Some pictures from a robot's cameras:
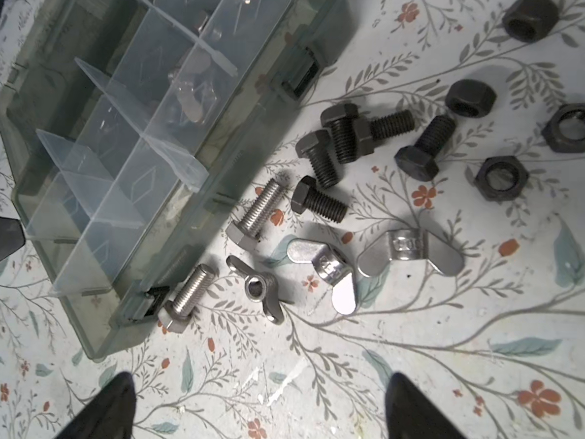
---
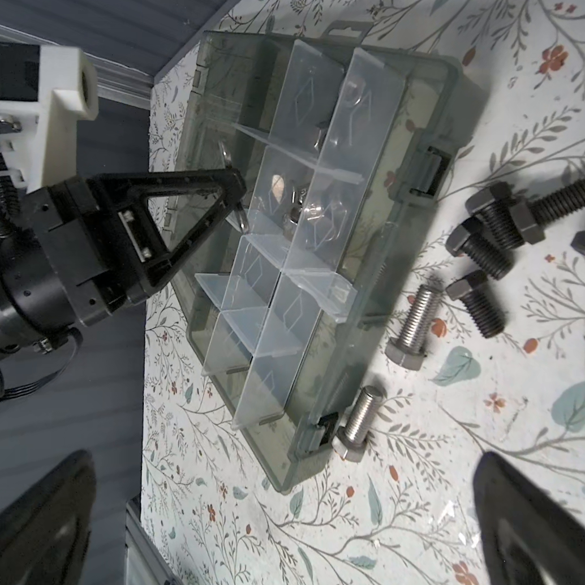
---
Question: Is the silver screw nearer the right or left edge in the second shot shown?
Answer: right

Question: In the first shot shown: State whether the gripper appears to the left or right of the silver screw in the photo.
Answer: right

